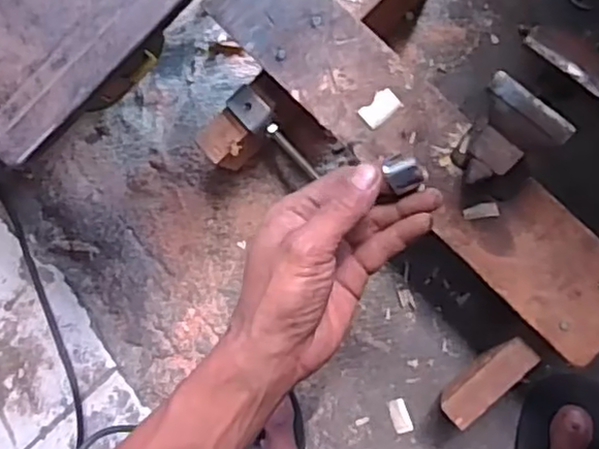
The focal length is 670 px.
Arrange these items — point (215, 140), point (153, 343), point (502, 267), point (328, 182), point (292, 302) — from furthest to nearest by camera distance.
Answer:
1. point (153, 343)
2. point (215, 140)
3. point (502, 267)
4. point (328, 182)
5. point (292, 302)

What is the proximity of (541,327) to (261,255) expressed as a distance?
23.1 cm

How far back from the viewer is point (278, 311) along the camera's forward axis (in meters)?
0.377

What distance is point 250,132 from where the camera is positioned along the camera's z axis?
575 mm

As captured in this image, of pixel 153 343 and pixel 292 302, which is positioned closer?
pixel 292 302

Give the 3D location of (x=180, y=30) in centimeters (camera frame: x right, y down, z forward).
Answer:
(-11.8, -19.2, 66.6)

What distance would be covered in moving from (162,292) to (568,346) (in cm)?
37.6

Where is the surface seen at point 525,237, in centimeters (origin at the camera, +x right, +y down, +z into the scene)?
(16.7, 1.0, 49.6)

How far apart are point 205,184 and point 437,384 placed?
0.289 m

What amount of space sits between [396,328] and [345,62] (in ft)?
0.817

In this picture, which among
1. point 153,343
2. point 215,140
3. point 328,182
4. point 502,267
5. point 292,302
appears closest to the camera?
point 292,302

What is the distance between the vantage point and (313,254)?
1.231 ft

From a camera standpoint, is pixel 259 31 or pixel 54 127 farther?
pixel 259 31

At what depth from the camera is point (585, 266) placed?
19.17 inches

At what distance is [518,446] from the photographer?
593mm

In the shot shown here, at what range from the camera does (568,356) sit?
489 millimetres

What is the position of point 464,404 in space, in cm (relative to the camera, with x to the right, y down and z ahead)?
(12.8, 14.0, 52.6)

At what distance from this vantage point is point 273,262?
383mm

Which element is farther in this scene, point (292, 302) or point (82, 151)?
point (82, 151)

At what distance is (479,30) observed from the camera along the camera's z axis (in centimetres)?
61.1

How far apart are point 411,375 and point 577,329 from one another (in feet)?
0.575

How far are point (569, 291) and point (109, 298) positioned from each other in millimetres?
428

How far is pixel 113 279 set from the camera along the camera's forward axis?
26.59 inches
